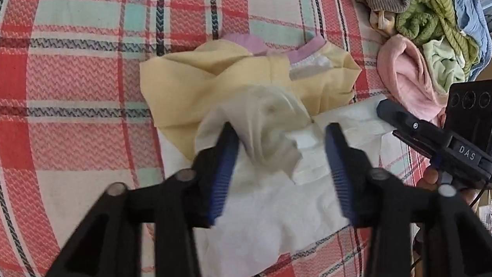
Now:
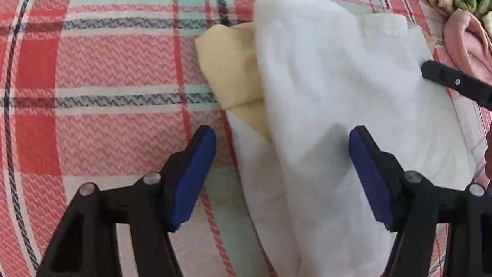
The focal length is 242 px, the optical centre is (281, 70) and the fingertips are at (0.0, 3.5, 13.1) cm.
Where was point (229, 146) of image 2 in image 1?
[156, 152]
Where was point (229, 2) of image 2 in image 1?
[166, 27]
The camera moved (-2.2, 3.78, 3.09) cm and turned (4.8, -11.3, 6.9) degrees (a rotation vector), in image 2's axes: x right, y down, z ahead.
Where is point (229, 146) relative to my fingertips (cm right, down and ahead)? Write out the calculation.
Same point in image 1: (156, 152)
Lens distortion: too large to triangulate
Estimated depth ≈ 12.3 cm
Right of the camera ≈ -2.8 cm
Down from the camera ≈ 4.1 cm
Offset = (right, down, depth) - fingertips = (-2.8, 4.1, 12.3) - (0.0, 3.5, 13.1) = (-2.8, 0.6, -0.8) cm
Between the fingers? maybe
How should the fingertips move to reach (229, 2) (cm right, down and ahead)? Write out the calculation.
Same point in image 1: (166, 27)
Lens distortion: large, but it has little effect on this depth
Corrected for the turn = (166, 27) rotated by (-4.8, 11.3, -6.9) degrees = (218, 60)
Disparity in y = 60 - 2 = 58 px
Pixels from centre = 60 - 70 = -10 px
Depth = (focal length × move down - pixels from centre × move ahead) / disparity = (242 × 3.78 - (-10) × 3.09) / 58 = (914.76 - (-30.9)) / 58 = 945.66 / 58 = 16.3 cm
Right of the camera ≈ -3.7 cm
Down from the camera ≈ -4.8 cm
Offset = (right, down, depth) - fingertips = (-3.7, -4.8, 16.3) - (0.0, 3.5, 13.1) = (-3.7, -8.3, 3.2) cm
Between the fingers? no
